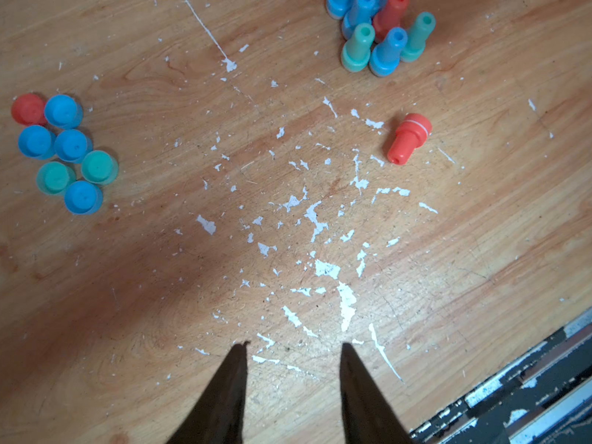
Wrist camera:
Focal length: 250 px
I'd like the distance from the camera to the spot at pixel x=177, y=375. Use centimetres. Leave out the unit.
21
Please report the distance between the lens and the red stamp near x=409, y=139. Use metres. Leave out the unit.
0.22
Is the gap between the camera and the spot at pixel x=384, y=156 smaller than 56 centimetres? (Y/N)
Y.
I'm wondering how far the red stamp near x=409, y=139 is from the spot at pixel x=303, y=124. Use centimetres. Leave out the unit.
9
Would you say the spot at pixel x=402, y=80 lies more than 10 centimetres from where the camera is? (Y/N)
Y.
